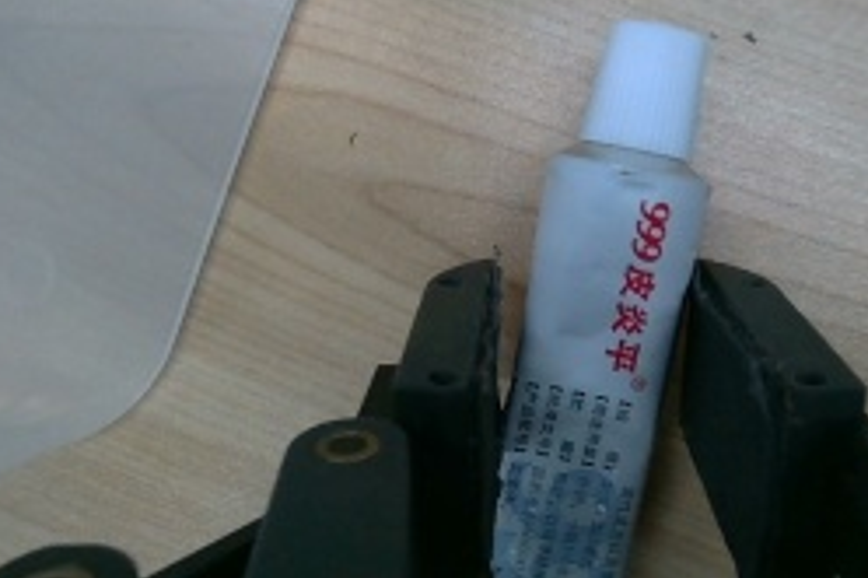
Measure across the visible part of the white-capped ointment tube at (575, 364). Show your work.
Actual size ≈ 1.7 cm
Opposite edges: (520, 352), (663, 384)
Size in the image = sqrt((663 - 520)^2 + (384 - 352)^2) = 147 px
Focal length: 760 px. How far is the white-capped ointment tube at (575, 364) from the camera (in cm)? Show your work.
Depth = focal length * actual size / size in the image = 760 * 1.7 / 147 = 8.8 cm
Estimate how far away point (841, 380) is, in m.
0.071
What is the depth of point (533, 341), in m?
0.087
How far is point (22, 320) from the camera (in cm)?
12.4
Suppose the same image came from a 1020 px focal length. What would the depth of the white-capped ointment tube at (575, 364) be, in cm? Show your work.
Depth = focal length * actual size / size in the image = 1020 * 1.7 / 147 = 11.8 cm
